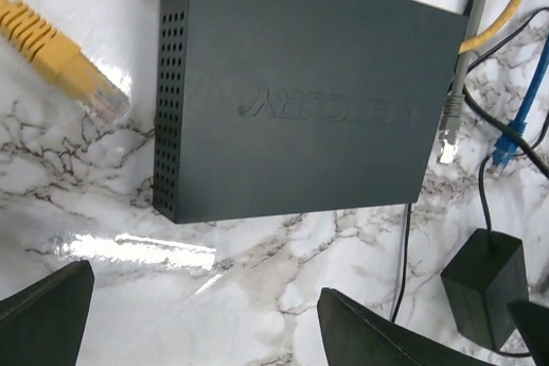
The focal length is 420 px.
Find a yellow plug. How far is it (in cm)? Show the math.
Position in the image: (59, 61)
Endpoints: (32, 64), (62, 34)
Span in the image = sqrt((62 - 32)^2 + (64 - 34)^2) = 42 px
Physical span: about 1.3 cm
Distance from the camera = focal length * physical span / span in the image = 420 * 1.3 / 42 = 13.0 cm
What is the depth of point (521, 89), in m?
0.32
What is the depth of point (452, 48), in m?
0.21
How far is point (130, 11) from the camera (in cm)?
15.4
